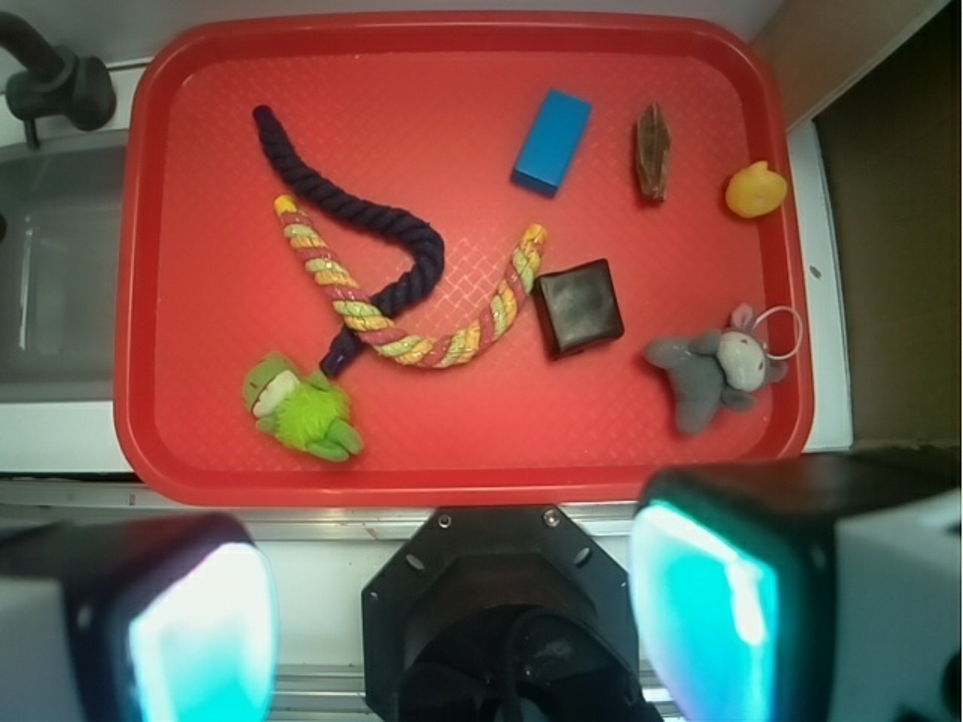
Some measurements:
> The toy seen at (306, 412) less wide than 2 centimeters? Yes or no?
No
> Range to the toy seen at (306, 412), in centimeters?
Approx. 25.3 centimeters
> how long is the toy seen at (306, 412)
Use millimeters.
Approx. 65 millimeters
